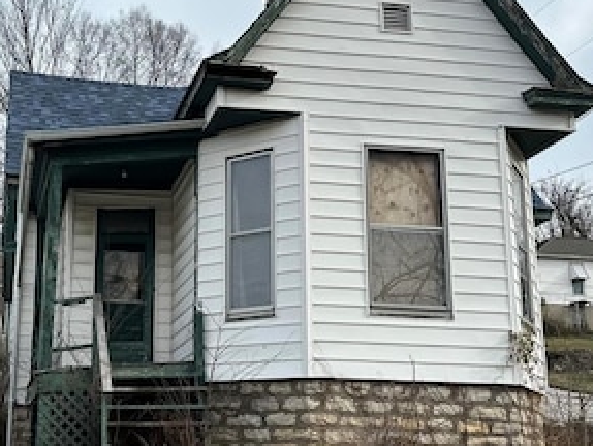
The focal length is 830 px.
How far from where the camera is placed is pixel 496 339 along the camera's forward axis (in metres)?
9.55

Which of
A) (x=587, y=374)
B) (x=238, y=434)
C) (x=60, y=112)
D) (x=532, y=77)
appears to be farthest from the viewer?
(x=587, y=374)

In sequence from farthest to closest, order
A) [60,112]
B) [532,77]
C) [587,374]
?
[587,374], [60,112], [532,77]

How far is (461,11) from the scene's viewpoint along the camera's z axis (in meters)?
10.5

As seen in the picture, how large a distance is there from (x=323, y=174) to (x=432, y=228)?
1388 millimetres

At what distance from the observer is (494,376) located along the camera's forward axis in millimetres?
9438

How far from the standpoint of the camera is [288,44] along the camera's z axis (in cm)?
981

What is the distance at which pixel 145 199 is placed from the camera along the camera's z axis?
37.9 feet

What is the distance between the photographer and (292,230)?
30.5 ft

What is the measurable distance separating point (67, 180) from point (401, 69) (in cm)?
451

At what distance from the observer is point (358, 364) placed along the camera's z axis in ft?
29.6

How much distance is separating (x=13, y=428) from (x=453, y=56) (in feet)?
24.0

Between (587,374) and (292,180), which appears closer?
(292,180)

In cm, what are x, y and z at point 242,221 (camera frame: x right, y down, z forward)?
(-63, -1, 967)

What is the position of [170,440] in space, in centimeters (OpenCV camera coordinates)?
(-138, 241, 894)

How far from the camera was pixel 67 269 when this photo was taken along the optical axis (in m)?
11.1

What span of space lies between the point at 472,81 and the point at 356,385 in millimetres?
3891

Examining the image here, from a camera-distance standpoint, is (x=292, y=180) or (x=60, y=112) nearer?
(x=292, y=180)

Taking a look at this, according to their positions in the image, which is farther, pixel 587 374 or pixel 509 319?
pixel 587 374

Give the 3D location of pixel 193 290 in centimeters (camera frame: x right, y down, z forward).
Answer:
(-123, 80, 980)

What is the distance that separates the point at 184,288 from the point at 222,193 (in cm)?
136

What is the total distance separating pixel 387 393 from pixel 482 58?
4.17m

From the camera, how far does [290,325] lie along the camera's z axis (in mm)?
9004
